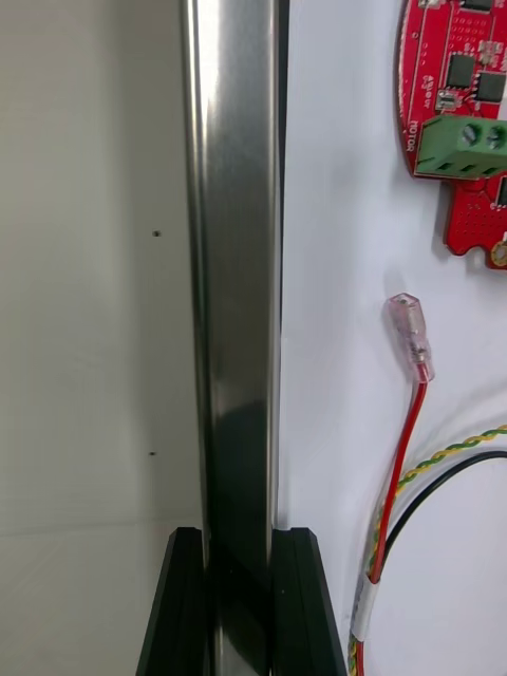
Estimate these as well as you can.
The depth of the surface at column 317, row 306 is 12.0 cm.
The depth of the pale worktop seen at column 85, row 265 is 10.7 cm.
The depth of the surface at column 69, row 518 is 12.8 cm.
